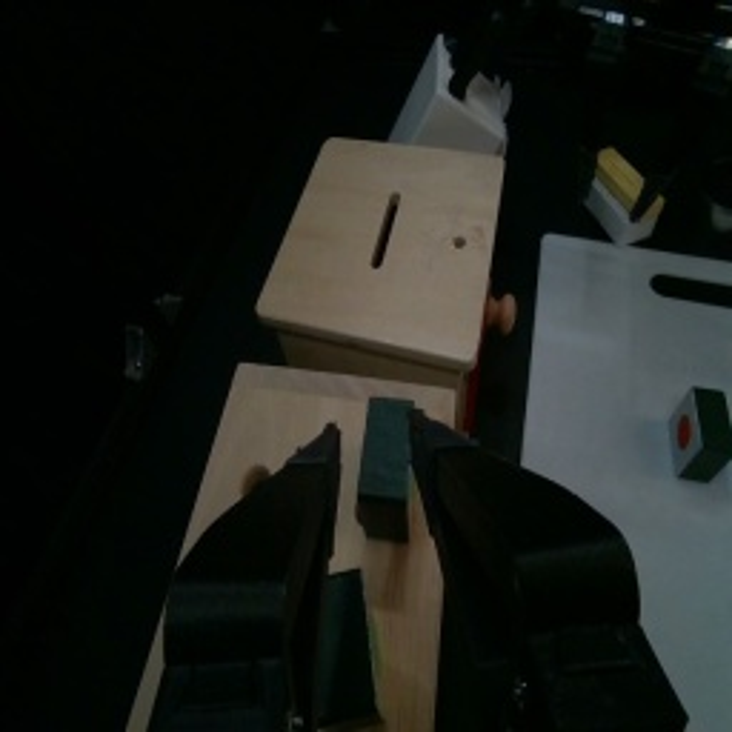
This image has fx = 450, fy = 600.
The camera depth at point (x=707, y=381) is 34.7 cm.
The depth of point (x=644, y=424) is 33.8 cm.
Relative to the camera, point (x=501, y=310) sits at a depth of 34.6 cm.
